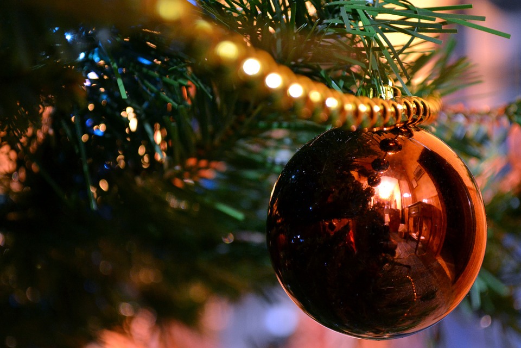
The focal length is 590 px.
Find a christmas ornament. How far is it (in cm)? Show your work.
Pixel: (376, 231)
Opposite edges: (268, 218), (485, 242)
Apparent size = sqrt((485 - 268)**2 + (242 - 218)**2) = 218 px
Actual size ~ 6.5 cm
Distance from the camera = focal length * actual size / apparent size = 590 * 6.5 / 218 = 17.6 cm
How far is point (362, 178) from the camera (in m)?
0.17
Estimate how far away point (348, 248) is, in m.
0.17
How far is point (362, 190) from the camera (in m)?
0.17
